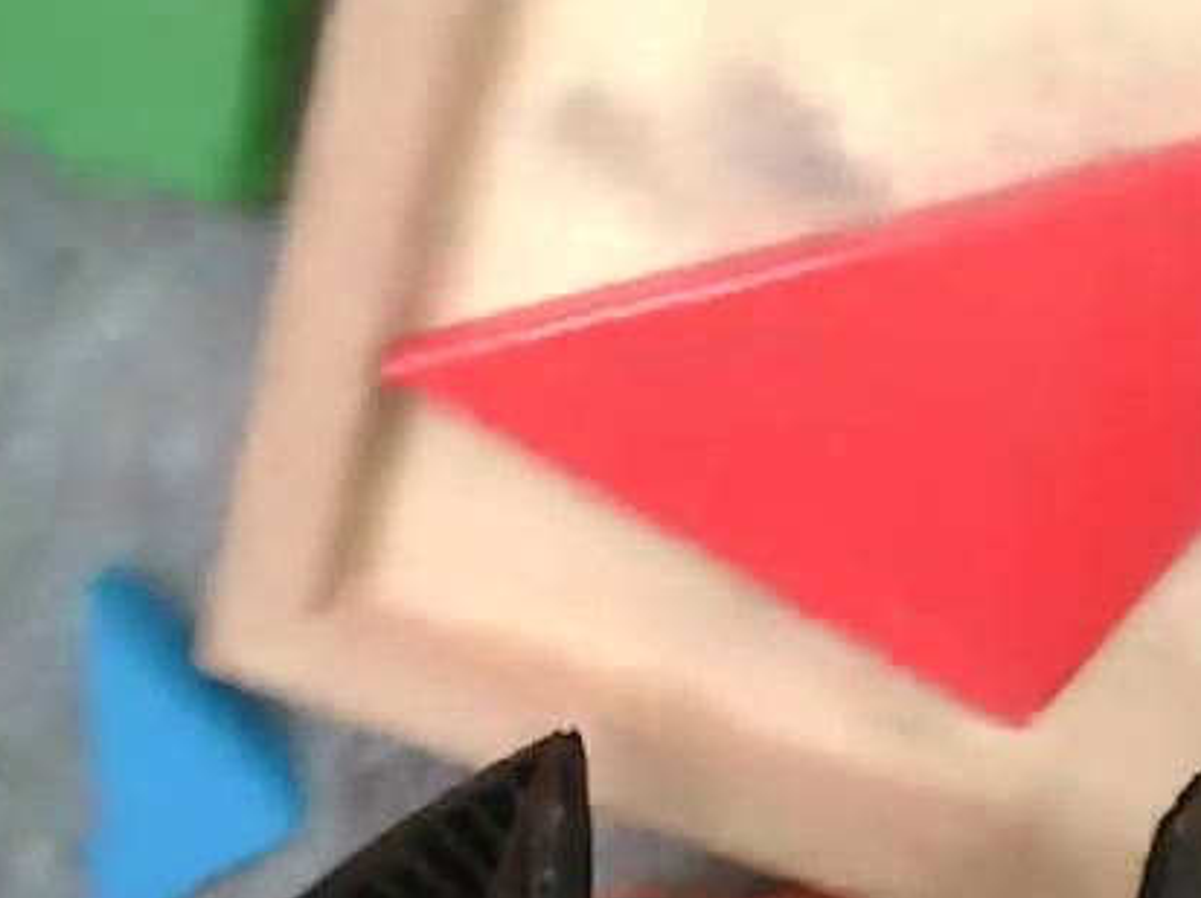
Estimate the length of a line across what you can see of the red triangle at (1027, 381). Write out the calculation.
True span ≈ 4.5 cm
Endpoints: (980, 194), (1094, 648)
Span in the image = sqrt((1094 - 980)^2 + (648 - 194)^2) = 468 px
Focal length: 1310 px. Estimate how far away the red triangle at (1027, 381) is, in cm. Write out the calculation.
Distance = focal length * true span / span in the image = 1310 * 4.5 / 468 = 12.6 cm
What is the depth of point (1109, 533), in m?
0.121
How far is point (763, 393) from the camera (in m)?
0.118
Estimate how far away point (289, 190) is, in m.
0.122
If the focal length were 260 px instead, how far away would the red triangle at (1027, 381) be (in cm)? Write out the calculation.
Distance = focal length * true span / span in the image = 260 * 4.5 / 468 = 2.5 cm
